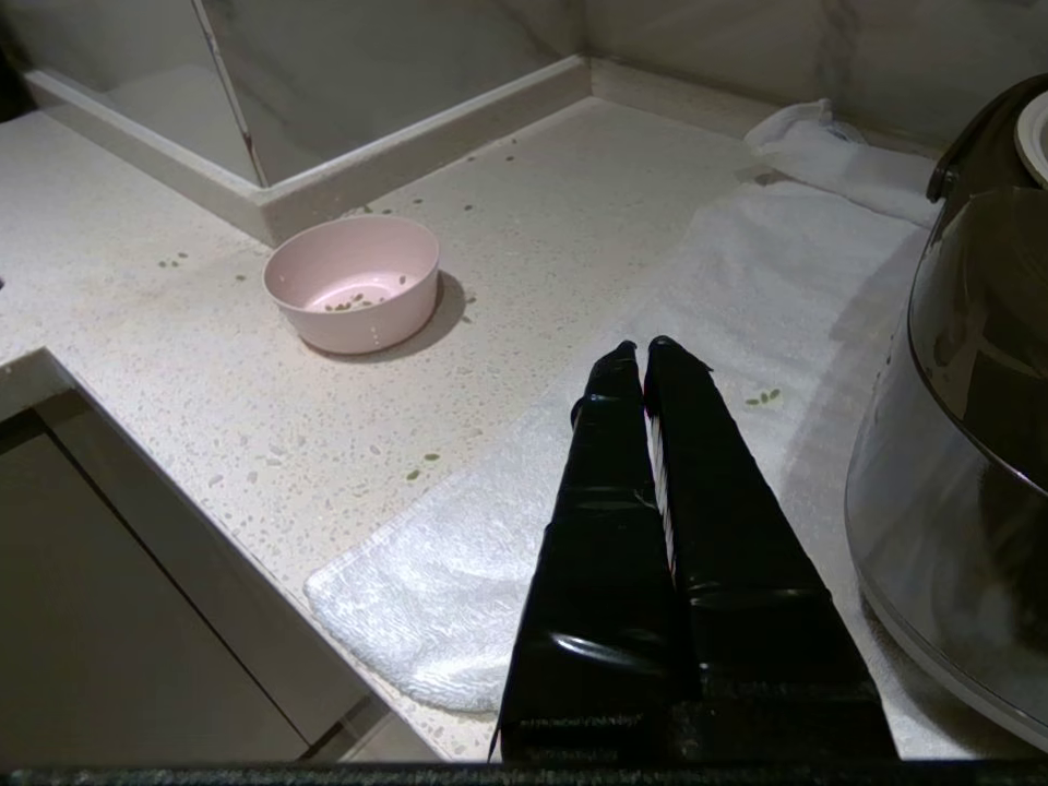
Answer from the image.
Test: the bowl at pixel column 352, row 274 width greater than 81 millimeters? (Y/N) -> Y
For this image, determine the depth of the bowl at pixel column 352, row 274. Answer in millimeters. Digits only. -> 533
